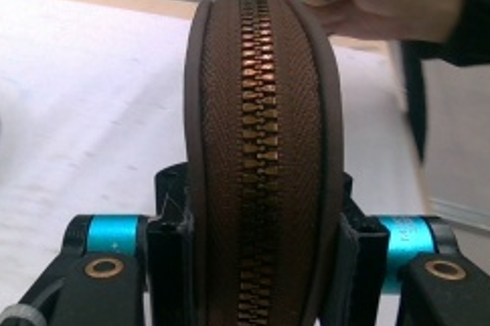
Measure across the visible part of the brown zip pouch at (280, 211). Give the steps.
Physical span ~ 2.8 cm
Edges: (193, 214), (341, 209)
Span in the image = sqrt((341 - 193)**2 + (214 - 209)**2) = 148 px
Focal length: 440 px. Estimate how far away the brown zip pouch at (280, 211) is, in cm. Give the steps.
Distance = focal length * physical span / span in the image = 440 * 2.8 / 148 = 8.3 cm
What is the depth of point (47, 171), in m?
0.28
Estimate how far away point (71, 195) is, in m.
0.27
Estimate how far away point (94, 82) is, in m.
0.37
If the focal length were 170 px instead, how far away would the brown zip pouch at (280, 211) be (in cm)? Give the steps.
Distance = focal length * physical span / span in the image = 170 * 2.8 / 148 = 3.2 cm
